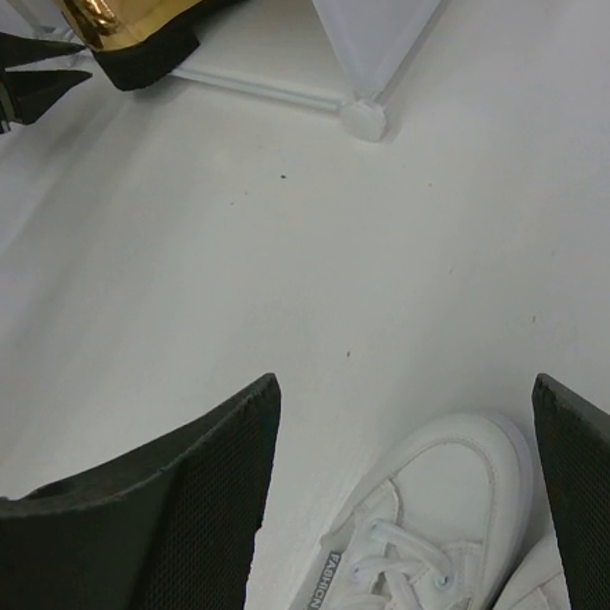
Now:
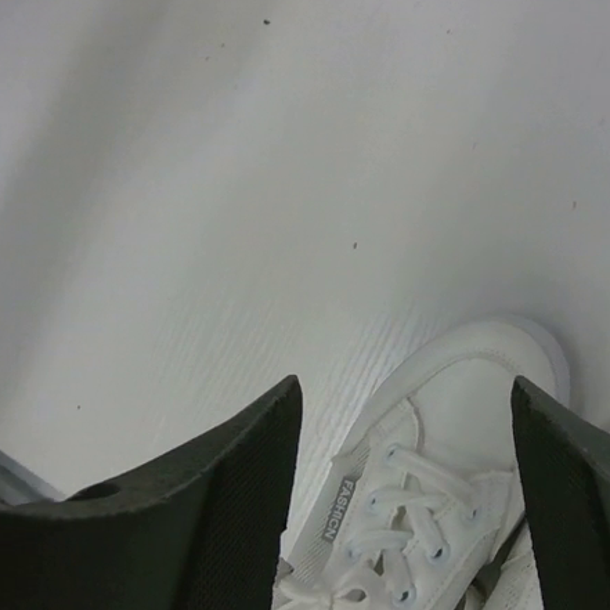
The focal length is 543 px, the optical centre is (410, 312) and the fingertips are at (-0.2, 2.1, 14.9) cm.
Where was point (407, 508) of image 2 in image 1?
[386, 574]
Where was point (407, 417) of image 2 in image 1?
[388, 495]
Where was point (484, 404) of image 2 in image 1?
[458, 484]
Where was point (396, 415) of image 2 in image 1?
[379, 494]
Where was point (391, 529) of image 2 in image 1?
[372, 593]
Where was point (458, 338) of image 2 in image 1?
[435, 427]
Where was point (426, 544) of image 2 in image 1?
[402, 607]
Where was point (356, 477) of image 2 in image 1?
[341, 551]
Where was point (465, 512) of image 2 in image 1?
[438, 578]
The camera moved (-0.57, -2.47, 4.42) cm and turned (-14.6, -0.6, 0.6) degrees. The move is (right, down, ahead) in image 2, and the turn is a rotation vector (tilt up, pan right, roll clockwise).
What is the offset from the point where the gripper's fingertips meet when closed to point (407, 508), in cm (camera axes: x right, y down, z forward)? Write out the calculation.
In image 1: (386, 574)
Lens distortion: small
Corrected for the turn = (386, 574) rotated by (14.6, 0.6, -0.6) degrees = (395, 419)
Shift in y = 419 - 508 = -89 px
Pixels from centre = 419 - 312 = 107 px
Depth = (focal length * move down - pixels from centre * move ahead) / shift = (543 * (-2.47) - 107 * 4.42) / (-89) = (-1341.21 - 472.94) / (-89) = -1814.15 / (-89) = 20.4 cm
Right of the camera = (x - centre x) * depth / focal length = (407 - 410) * 20.4 / 543 = -0.1 cm
Down from the camera = (y - centre y) * depth / focal length = (508 - 312) * 20.4 / 543 = 7.4 cm
Offset = (right, down, depth) - fingertips = (-0.1, 7.4, 20.4) - (-0.2, 2.1, 14.9) = (0.1, 5.3, 5.5) cm
Would closing now pinch that exact spot? no
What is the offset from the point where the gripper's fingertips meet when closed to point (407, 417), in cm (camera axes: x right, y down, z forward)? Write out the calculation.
In image 1: (388, 495)
Lens distortion: small
Corrected for the turn = (388, 495) rotated by (14.6, 0.6, -0.6) degrees = (396, 350)
Shift in y = 350 - 417 = -67 px
Pixels from centre = 350 - 312 = 38 px
Depth = (focal length * move down - pixels from centre * move ahead) / shift = (543 * (-2.47) - 38 * 4.42) / (-67) = (-1341.21 - 167.96) / (-67) = -1509.17 / (-67) = 22.5 cm
Right of the camera = (x - centre x) * depth / focal length = (407 - 410) * 22.5 / 543 = -0.1 cm
Down from the camera = (y - centre y) * depth / focal length = (417 - 312) * 22.5 / 543 = 4.4 cm
Offset = (right, down, depth) - fingertips = (-0.1, 4.4, 22.5) - (-0.2, 2.1, 14.9) = (0.1, 2.3, 7.6) cm
Would closing now pinch that exact spot? no
